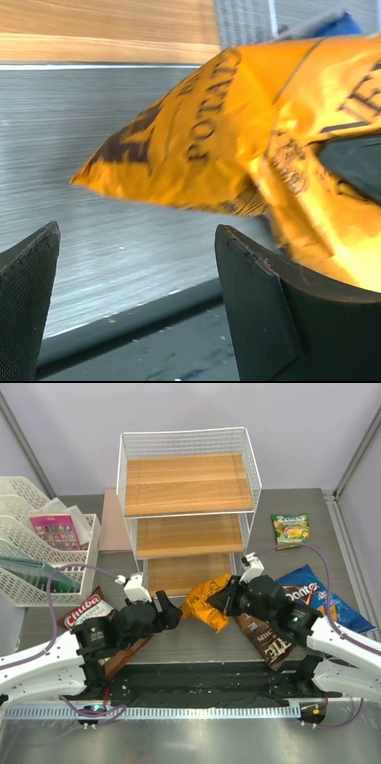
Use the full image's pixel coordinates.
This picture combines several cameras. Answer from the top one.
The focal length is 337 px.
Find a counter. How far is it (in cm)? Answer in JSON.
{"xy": [2, 174], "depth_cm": 25.3}
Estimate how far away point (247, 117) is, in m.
0.15
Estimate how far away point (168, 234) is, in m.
0.33
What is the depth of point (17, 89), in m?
0.26
